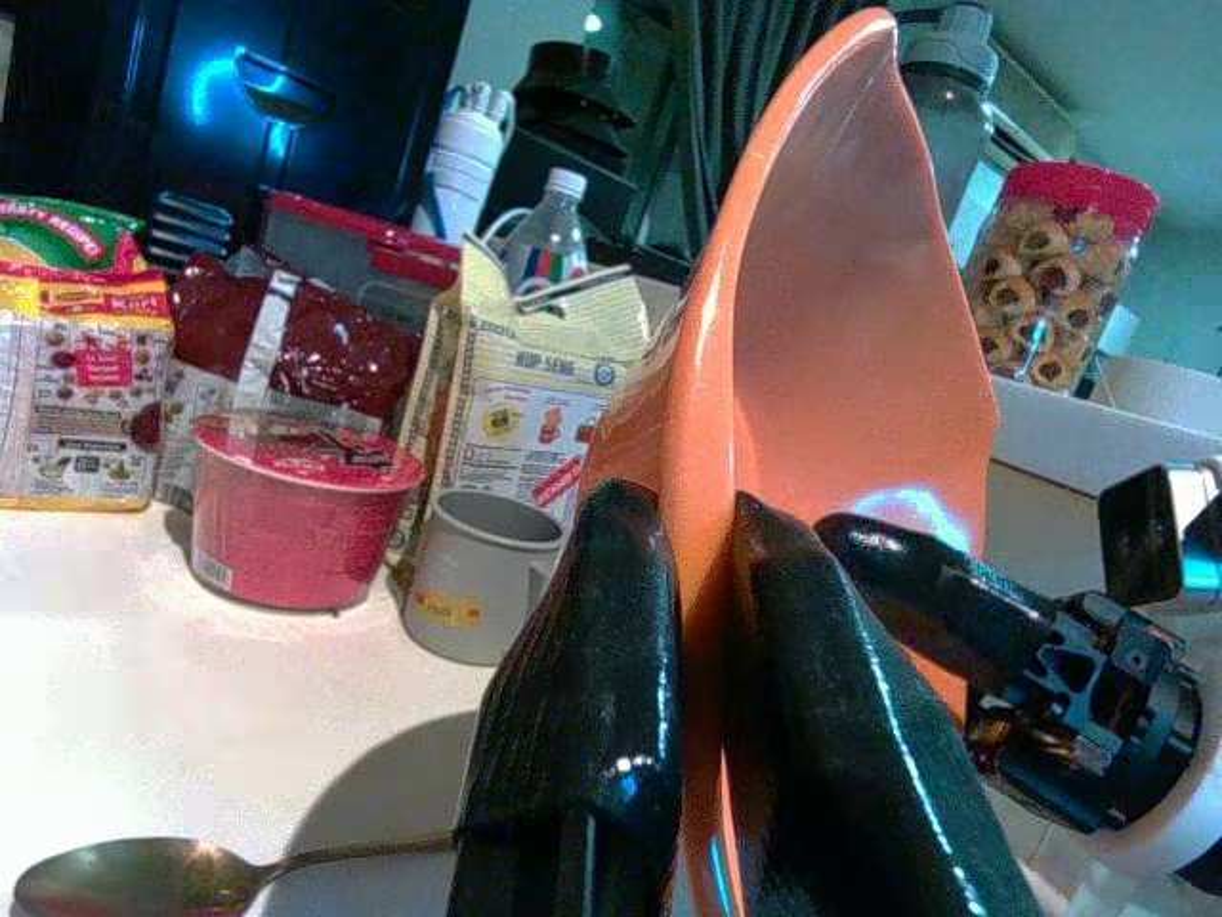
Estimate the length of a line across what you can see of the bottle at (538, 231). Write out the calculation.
True size ≈ 5.2 cm
Endpoints: (512, 232), (580, 231)
Size in pixels = √((580 − 512)² + (232 − 231)²) = 68 px
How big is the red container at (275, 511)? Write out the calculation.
True size ≈ 10.6 cm
Endpoints: (195, 498), (392, 531)
Size in pixels = √((392 − 195)² + (531 − 498)²) = 200 px
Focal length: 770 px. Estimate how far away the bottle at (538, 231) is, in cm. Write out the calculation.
Distance = focal length × true size / size in pixels = 770 × 5.2 / 68 = 58.9 cm
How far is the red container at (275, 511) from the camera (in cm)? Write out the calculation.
Distance = focal length × true size / size in pixels = 770 × 10.6 / 200 = 40.8 cm
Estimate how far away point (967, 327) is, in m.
0.236
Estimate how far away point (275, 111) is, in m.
0.573
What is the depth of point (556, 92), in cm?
97.3
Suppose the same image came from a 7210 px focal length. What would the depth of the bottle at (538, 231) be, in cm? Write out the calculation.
Distance = focal length × true size / size in pixels = 7210 × 5.2 / 68 = 551.4 cm
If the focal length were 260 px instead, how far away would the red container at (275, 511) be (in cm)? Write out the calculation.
Distance = focal length × true size / size in pixels = 260 × 10.6 / 200 = 13.8 cm
